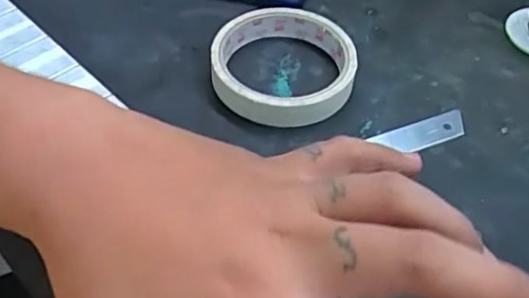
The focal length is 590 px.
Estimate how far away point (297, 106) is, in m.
0.36
